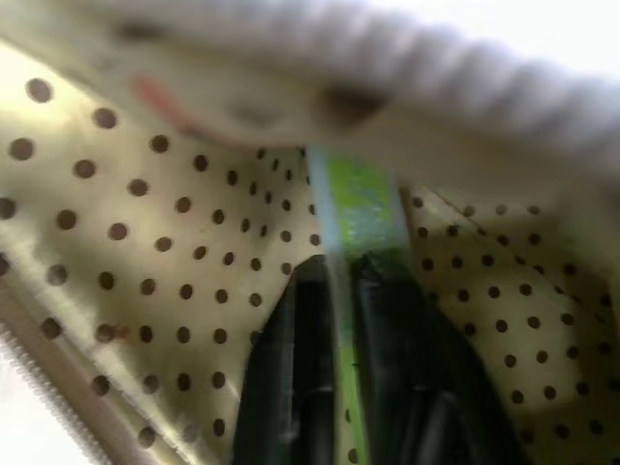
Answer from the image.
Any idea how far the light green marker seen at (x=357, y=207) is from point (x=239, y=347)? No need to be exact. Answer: ~42 millimetres
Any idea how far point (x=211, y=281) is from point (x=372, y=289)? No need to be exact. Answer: ~39 millimetres
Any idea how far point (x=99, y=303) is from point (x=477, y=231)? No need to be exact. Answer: ~99 millimetres
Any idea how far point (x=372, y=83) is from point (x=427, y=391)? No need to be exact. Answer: ~49 millimetres
